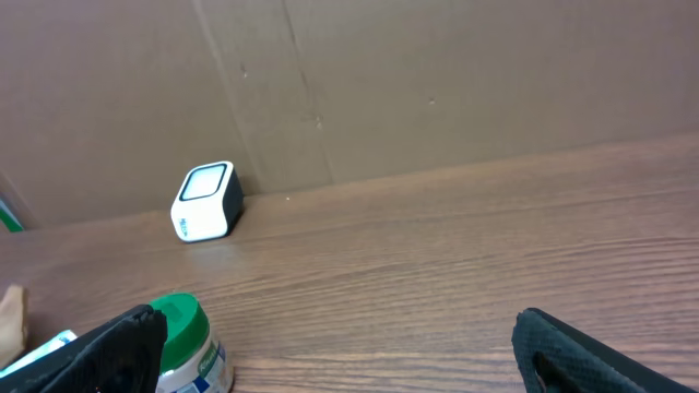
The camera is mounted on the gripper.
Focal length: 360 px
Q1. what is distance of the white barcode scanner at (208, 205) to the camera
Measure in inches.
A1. In this image, the depth of the white barcode scanner at (208, 205) is roughly 22 inches.

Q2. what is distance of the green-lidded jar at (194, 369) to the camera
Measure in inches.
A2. In this image, the depth of the green-lidded jar at (194, 369) is roughly 10 inches.

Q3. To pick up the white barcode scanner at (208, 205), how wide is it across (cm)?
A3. The white barcode scanner at (208, 205) is roughly 11 centimeters across.

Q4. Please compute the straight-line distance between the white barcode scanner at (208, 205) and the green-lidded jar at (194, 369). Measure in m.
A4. Taking depth into account, the white barcode scanner at (208, 205) and the green-lidded jar at (194, 369) are 0.32 meters apart.

